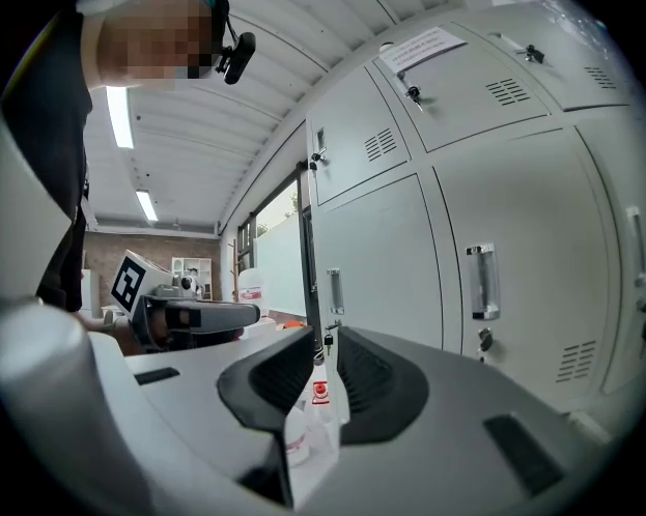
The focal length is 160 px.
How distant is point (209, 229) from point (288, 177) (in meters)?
3.469

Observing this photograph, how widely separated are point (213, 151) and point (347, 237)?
96.91 inches

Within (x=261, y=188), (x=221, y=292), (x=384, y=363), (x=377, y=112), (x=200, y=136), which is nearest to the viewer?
(x=384, y=363)

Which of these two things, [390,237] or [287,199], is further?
[287,199]

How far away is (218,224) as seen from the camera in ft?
13.429

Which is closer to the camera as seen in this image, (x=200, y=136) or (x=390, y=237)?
(x=390, y=237)

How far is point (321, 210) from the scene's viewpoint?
1.339 ft

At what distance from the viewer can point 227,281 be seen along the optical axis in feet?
12.304

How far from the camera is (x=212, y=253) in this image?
404.3 centimetres

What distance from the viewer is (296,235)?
1962mm

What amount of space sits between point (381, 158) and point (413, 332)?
0.342 meters

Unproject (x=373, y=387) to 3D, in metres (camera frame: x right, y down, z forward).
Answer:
(0.027, 0.071, 0.070)

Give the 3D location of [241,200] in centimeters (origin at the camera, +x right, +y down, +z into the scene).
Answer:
(-164.2, -114.2, 281.2)

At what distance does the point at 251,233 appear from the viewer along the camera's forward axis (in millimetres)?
3178

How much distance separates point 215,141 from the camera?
4.808ft

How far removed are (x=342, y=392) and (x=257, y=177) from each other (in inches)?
105.19

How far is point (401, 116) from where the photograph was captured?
9.23 inches

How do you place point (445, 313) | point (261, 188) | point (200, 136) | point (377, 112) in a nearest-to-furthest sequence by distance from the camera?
point (445, 313) < point (377, 112) < point (200, 136) < point (261, 188)

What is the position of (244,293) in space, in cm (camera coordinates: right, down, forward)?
(-71.8, 33.0, 133.0)

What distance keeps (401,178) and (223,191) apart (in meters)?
3.421

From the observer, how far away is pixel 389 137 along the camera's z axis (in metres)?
0.262

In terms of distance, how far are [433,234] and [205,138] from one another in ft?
8.004

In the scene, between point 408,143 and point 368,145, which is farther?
point 368,145
